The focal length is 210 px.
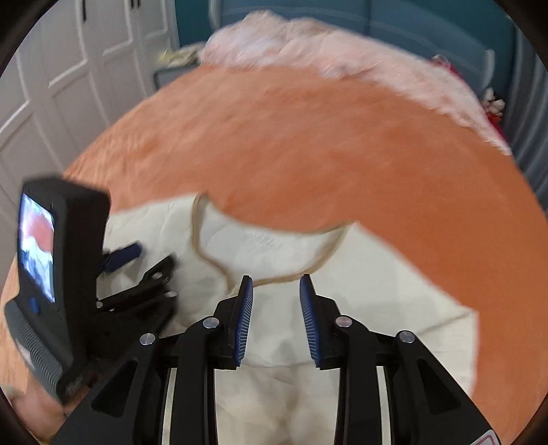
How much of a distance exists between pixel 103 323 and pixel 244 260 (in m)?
0.140

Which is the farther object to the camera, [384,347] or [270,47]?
[270,47]

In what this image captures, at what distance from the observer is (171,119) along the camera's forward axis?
1.364 ft

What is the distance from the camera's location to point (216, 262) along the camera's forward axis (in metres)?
0.199

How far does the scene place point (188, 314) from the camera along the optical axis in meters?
0.166

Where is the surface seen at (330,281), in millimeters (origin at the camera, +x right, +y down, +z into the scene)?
(49, 46, 183)

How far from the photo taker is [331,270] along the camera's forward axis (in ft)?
0.620

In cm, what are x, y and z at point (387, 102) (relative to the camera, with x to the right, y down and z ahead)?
(36.7, -41.8, 53.4)

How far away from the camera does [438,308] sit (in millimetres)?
153

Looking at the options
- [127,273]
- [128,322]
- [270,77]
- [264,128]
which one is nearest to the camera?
[128,322]

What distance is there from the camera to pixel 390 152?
1.135 ft

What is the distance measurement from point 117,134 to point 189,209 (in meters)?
0.426

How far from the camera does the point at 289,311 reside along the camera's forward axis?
169 millimetres

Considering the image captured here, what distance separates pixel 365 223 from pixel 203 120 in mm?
388

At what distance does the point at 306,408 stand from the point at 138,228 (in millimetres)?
243

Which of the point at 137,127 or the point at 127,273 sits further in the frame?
the point at 137,127

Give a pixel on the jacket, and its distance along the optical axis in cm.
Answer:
(376, 290), 16.9 cm

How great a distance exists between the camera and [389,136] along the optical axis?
0.387 m
